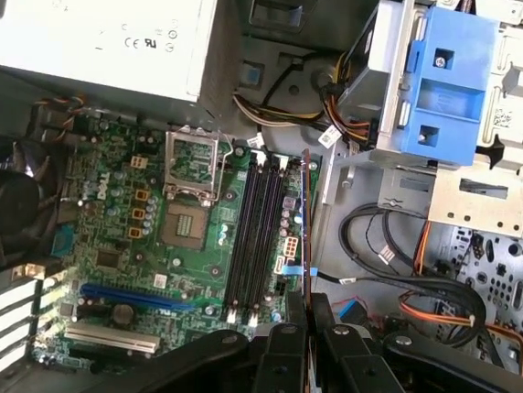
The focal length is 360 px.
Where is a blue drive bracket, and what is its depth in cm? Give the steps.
Location: (445, 82)
Edges: (431, 158), (458, 12)
Size in pixels = √((458 - 431)² + (158 - 12)²) = 148 px
Actual size ≈ 8.1 cm
Depth = focal length × actual size / size in pixels = 360 × 8.1 / 148 = 19.7 cm
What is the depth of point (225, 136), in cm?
32.5
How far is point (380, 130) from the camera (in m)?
0.202
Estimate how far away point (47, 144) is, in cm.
26.9
